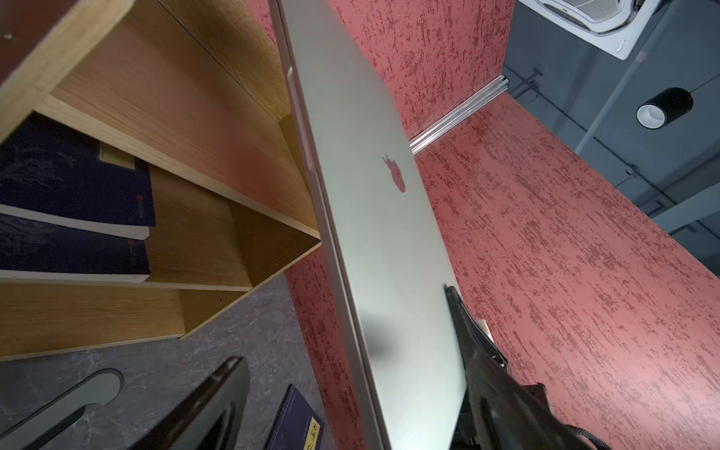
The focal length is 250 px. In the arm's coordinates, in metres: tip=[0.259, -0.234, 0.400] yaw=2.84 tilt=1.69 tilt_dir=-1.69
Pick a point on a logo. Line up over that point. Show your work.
Logo: pixel (391, 163)
Going straight down, the gripper lands at: (357, 365)
Gap right in the image ≈ -0.040 m (measured parallel to the ground, though from here the point appears right of the landing spot)
Gap up in the image ≈ 0.141 m
Image right, in the arm's axes = (cos(yaw), sin(yaw)) = (cos(2.84), sin(2.84)) = (-0.955, 0.297)
Image up, in the arm's axes = (-sin(yaw), cos(yaw)) = (-0.297, -0.955)
Move = gap right · image right + gap up · image up = -0.040 · (-0.955, 0.297) + 0.141 · (-0.297, -0.955) = (-0.004, -0.147) m
Goal = tip + move = (0.259, -0.234) + (-0.004, -0.147) = (0.255, -0.381) m
Distance to move = √((-0.004)² + (-0.147)²) = 0.147 m
Lined up before moving (within 0.02 m)? 0.147 ≥ 0.02, so no
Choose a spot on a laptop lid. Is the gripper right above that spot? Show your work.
Laptop lid: pixel (388, 263)
Going straight down, the gripper lands at: (357, 365)
Gap right in the image ≈ -0.005 m (measured parallel to the ground, though from here the point appears right of the landing spot)
Gap up in the image ≈ 0.051 m
Image right, in the arm's axes = (cos(yaw), sin(yaw)) = (cos(2.84), sin(2.84)) = (-0.955, 0.297)
Image up, in the arm's axes = (-sin(yaw), cos(yaw)) = (-0.297, -0.955)
Move = gap right · image right + gap up · image up = -0.005 · (-0.955, 0.297) + 0.051 · (-0.297, -0.955) = (-0.010, -0.050) m
Goal = tip + move = (0.259, -0.234) + (-0.010, -0.050) = (0.249, -0.284) m
Distance to move = √((-0.010)² + (-0.050)²) = 0.051 m
Lined up (within 0.02 m)? 0.051 ≥ 0.02, so no
